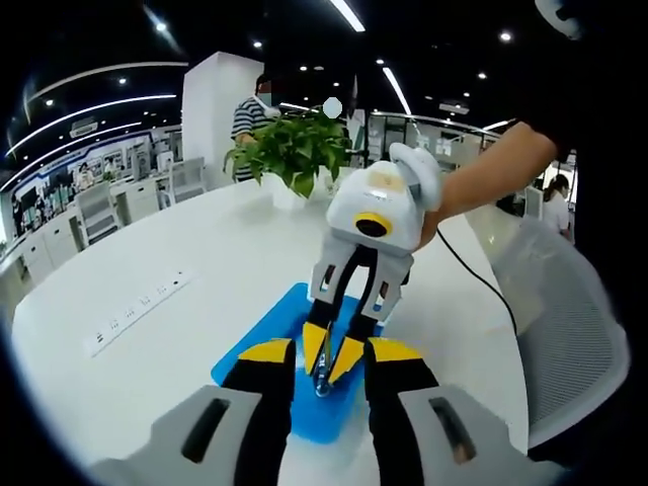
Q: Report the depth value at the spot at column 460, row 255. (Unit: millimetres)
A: Somewhere near 453 mm.
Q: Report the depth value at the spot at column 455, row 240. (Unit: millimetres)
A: Somewhere near 528 mm.
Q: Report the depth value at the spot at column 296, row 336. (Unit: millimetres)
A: Somewhere near 252 mm.
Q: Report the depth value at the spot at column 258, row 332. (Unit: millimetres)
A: Somewhere near 205 mm.
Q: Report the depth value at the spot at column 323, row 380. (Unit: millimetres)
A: Somewhere near 167 mm.
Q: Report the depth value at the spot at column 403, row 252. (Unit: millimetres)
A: Somewhere near 170 mm.
